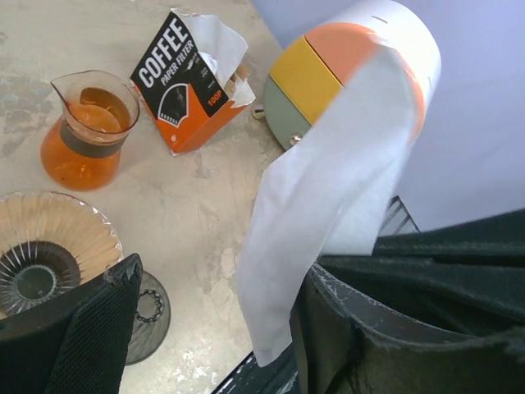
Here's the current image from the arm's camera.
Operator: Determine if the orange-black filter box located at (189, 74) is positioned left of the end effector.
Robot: yep
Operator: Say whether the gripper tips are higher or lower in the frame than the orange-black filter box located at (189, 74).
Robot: lower
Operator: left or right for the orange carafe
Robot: left
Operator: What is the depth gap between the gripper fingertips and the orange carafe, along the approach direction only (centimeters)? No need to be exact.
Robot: 19 cm
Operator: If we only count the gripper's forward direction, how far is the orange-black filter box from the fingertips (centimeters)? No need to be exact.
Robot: 34 cm
